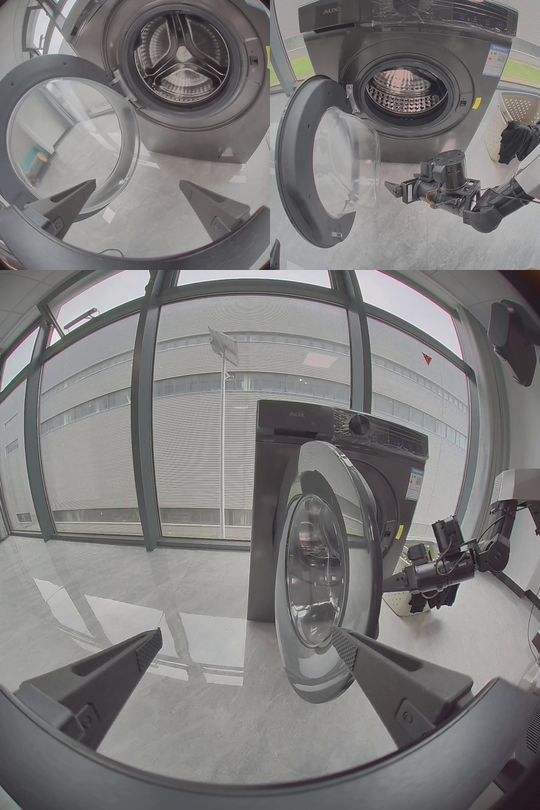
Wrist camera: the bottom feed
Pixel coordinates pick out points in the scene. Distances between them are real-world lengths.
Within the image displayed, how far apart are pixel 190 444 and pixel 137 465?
1.276 feet

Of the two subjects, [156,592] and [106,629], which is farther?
[156,592]

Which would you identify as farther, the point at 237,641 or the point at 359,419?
the point at 237,641

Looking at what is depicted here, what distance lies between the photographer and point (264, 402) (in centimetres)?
43.1

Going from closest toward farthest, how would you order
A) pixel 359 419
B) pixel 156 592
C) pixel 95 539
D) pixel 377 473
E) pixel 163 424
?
pixel 359 419
pixel 377 473
pixel 156 592
pixel 163 424
pixel 95 539

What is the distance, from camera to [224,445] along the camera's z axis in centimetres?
112.0

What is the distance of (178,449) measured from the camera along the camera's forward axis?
3.588ft

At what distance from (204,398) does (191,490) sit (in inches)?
25.77

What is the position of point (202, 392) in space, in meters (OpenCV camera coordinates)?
(-0.411, -0.986, 0.948)

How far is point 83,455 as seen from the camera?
959 millimetres

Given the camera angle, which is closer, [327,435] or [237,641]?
[327,435]

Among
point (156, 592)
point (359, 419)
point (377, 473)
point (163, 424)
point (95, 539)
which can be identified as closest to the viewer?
point (359, 419)

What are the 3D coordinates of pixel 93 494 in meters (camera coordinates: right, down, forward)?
(-1.497, -0.406, 1.110)

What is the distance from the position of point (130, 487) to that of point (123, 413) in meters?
0.581

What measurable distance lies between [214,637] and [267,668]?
0.248 meters

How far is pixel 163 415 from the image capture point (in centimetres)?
97.7

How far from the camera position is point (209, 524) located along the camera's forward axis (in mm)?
1349

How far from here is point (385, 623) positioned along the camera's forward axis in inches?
32.06

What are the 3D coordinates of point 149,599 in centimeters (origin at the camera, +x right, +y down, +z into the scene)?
(-60.8, 31.3, 78.6)

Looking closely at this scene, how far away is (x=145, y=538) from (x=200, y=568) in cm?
53.9

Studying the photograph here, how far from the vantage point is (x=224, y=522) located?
1351 mm

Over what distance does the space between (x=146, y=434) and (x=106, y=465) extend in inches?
18.65

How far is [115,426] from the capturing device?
0.927 meters
